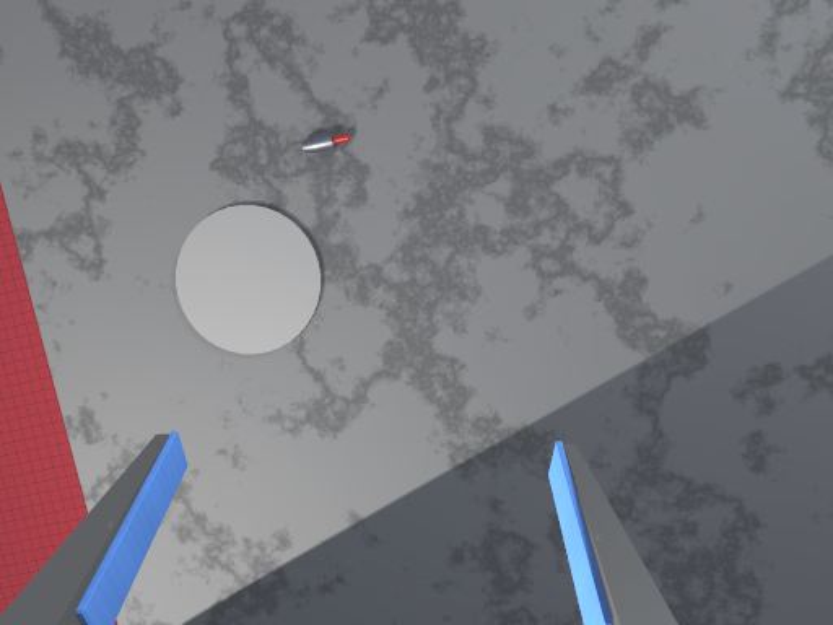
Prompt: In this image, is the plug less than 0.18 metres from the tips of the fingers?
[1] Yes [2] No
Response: [2] No

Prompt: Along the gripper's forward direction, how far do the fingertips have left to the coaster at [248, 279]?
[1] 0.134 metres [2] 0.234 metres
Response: [2] 0.234 metres

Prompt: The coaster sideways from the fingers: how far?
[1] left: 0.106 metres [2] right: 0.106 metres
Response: [1] left: 0.106 metres

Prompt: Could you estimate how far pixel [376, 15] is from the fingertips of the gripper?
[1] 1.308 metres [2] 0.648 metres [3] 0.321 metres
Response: [3] 0.321 metres

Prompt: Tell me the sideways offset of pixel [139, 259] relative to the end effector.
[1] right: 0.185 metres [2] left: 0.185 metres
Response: [2] left: 0.185 metres

